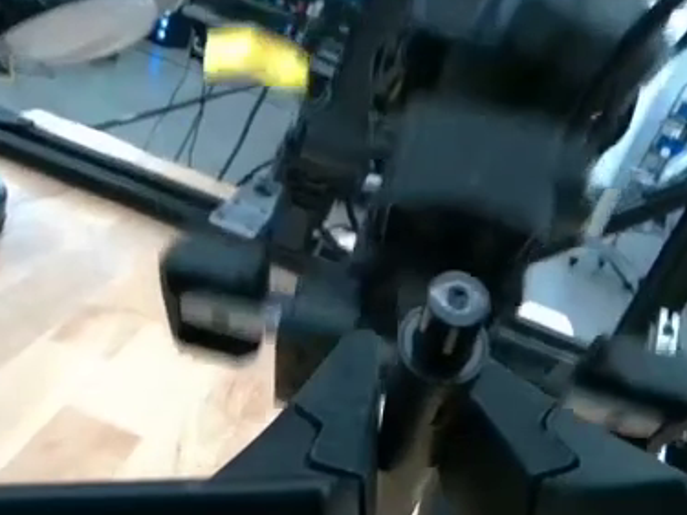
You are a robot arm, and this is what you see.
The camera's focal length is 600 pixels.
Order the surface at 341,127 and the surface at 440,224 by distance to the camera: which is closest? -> surface at 440,224
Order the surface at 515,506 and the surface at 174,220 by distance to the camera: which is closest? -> surface at 515,506
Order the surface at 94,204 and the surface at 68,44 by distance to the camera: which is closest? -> surface at 68,44
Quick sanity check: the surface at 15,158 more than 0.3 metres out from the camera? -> yep
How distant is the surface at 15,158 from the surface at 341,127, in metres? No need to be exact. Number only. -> 0.34
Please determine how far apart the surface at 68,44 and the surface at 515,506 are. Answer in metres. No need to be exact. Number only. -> 0.40
